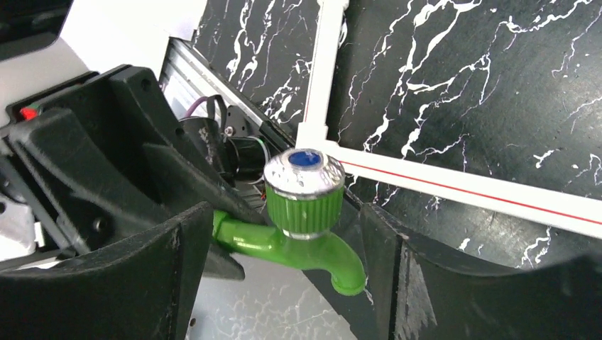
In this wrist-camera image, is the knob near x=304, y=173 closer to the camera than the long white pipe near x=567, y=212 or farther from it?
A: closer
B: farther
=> A
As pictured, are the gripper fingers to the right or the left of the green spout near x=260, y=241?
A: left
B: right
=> B
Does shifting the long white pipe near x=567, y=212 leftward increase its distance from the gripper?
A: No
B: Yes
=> A
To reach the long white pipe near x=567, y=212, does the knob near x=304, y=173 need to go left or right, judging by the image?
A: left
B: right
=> B
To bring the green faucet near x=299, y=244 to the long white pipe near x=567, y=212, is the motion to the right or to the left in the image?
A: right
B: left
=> A
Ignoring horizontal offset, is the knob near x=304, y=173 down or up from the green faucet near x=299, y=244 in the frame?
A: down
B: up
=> B
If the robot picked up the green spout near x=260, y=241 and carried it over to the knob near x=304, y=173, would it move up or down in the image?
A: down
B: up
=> B
